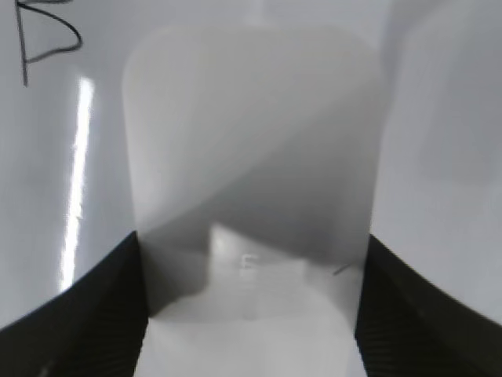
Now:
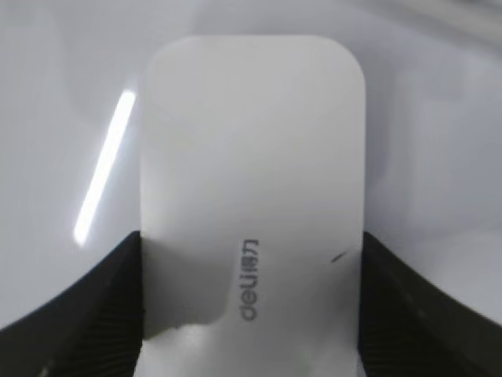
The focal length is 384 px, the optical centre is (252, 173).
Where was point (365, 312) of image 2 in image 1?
on the gripper
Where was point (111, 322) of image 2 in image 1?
on the gripper
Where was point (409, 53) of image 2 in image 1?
out of view
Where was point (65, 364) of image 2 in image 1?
on the gripper
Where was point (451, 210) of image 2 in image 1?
out of view
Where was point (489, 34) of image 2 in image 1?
out of view
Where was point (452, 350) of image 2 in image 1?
on the gripper
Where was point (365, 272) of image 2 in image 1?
on the gripper
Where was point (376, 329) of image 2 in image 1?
on the gripper
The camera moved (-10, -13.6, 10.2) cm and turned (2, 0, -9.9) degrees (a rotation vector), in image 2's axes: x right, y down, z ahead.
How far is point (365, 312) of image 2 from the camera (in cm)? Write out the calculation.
Same point in image 1: it moves with the camera, so can't triangulate
Estimated depth ≈ 10.0 cm
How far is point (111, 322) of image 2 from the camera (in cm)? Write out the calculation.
Same point in image 1: it moves with the camera, so can't triangulate
Estimated depth ≈ 8.5 cm
